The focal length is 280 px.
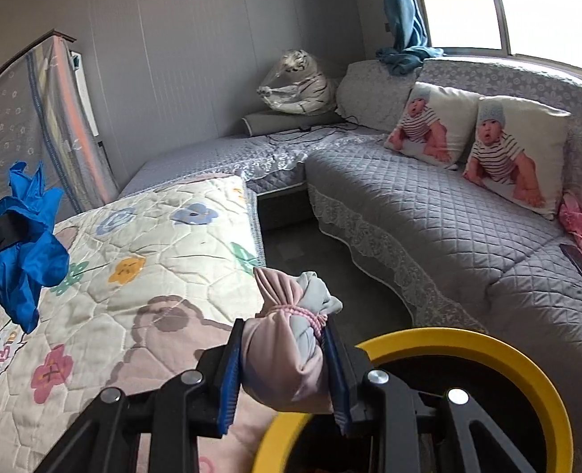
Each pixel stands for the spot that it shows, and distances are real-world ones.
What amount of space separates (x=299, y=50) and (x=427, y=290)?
1.767 meters

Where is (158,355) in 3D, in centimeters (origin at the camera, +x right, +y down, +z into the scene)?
(-11.8, 10.4, 20.6)

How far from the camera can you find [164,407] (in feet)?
0.188

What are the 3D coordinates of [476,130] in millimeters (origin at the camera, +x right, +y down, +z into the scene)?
(692, -412, 801)

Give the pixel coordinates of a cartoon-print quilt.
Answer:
(128, 304)

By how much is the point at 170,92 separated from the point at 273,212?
1300 mm

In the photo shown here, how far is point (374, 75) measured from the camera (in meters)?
1.503

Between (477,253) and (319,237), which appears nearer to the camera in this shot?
(477,253)

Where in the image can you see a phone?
(579, 264)

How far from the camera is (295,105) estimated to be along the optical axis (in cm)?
176.7

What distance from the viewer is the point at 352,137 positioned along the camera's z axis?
1.326 metres

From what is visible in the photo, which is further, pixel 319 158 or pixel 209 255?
pixel 319 158

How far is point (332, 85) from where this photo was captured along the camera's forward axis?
71.74 inches

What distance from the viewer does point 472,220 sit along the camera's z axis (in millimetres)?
548

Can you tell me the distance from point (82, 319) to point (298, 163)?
1.101 meters

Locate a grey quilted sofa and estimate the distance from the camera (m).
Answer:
(442, 215), 0.582 m

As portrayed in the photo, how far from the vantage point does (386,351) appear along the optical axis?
0.217m

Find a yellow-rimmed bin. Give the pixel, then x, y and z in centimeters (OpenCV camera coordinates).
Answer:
(508, 348), at (20.3, 9.8, 17.7)

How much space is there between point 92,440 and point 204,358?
51 mm

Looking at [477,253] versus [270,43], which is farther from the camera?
[270,43]

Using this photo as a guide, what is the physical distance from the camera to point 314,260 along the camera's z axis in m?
1.200
